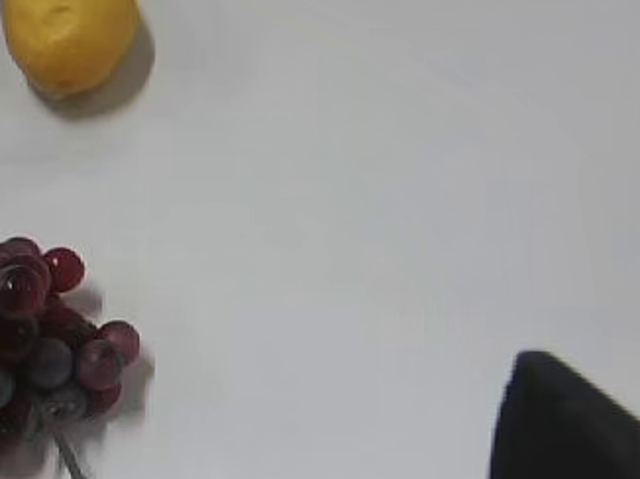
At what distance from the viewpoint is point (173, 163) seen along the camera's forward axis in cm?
40.0

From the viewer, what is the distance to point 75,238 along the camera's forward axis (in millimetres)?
379

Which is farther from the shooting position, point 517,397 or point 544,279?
point 544,279

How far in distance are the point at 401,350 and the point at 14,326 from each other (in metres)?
0.140

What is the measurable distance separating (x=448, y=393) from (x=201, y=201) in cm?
12.5

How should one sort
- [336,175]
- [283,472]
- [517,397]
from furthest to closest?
1. [336,175]
2. [283,472]
3. [517,397]

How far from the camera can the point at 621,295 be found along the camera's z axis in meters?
0.379

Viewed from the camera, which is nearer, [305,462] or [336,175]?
[305,462]

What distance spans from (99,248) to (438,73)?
170 millimetres

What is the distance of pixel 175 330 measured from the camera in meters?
0.360

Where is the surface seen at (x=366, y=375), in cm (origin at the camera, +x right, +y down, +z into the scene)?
(1.7, 5.0, 35.5)

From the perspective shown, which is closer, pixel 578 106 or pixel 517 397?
pixel 517 397

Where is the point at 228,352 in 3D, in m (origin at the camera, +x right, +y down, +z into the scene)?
(-0.034, 0.042, 0.357)

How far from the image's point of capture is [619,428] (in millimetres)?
100

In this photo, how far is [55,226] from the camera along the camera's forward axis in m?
0.381

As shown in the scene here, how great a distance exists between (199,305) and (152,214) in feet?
0.151

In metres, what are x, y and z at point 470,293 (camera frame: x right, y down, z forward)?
(0.057, 0.021, 0.376)

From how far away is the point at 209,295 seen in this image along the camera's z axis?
0.369 metres

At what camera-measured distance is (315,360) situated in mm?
357

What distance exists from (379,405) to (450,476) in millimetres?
34

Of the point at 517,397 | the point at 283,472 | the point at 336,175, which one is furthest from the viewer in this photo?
the point at 336,175

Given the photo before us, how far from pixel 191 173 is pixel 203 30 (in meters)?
0.081

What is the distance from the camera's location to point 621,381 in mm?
360
